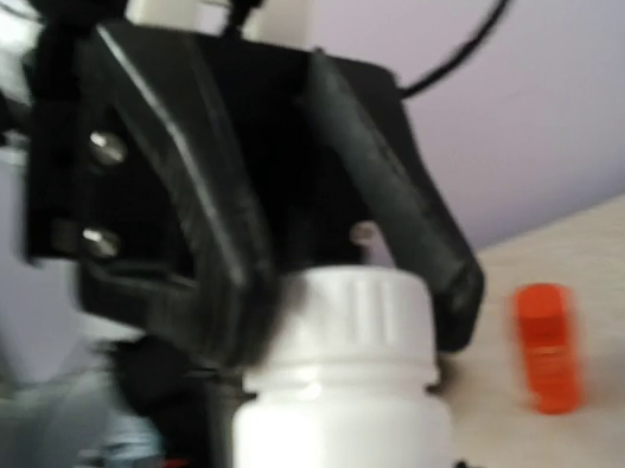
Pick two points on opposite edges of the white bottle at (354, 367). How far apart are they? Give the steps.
Actual span ~ 2.4 cm
Endpoints: (257, 367), (435, 367)
Span in pixels = 435 - 257 = 178 px
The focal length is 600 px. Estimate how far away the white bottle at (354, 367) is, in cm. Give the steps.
Distance = focal length * actual span / span in pixels = 600 * 2.4 / 178 = 8.1 cm
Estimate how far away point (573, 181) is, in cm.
86.2
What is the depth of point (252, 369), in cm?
8.1
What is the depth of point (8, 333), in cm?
72.4
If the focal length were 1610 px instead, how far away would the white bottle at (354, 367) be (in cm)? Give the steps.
Distance = focal length * actual span / span in pixels = 1610 * 2.4 / 178 = 21.7 cm
